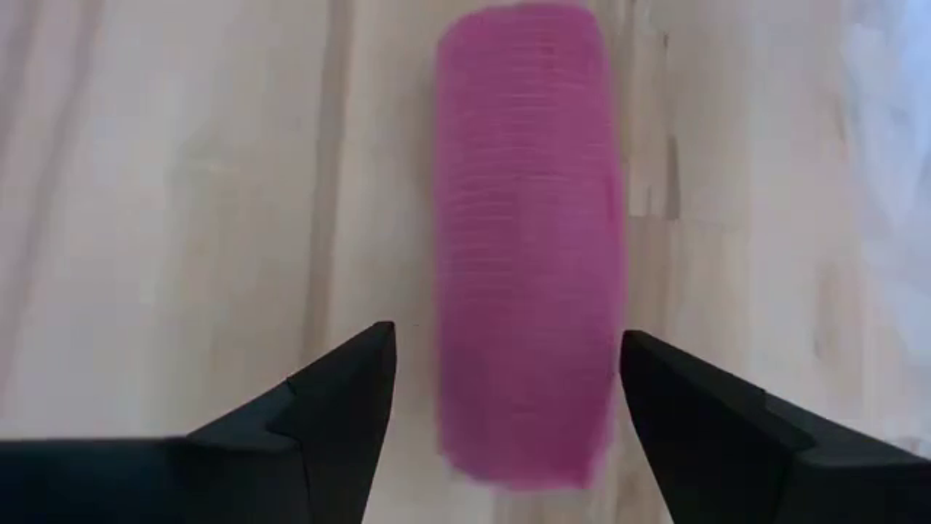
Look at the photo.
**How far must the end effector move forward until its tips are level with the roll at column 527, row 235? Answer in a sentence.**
The along-axis distance from the fingertips to the roll at column 527, row 235 works out to 0.6 cm.

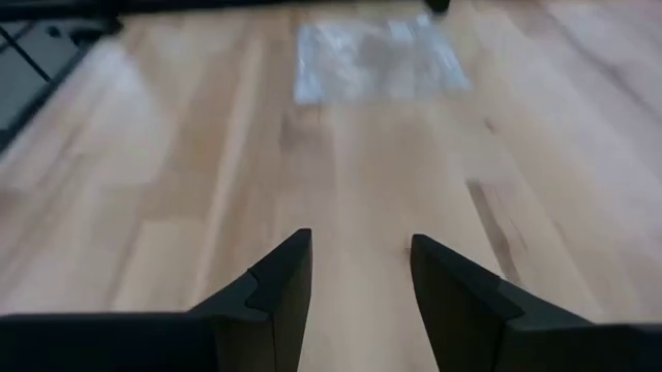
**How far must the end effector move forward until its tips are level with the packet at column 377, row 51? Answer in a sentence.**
The along-axis distance from the fingertips to the packet at column 377, row 51 works out to 28.7 cm.

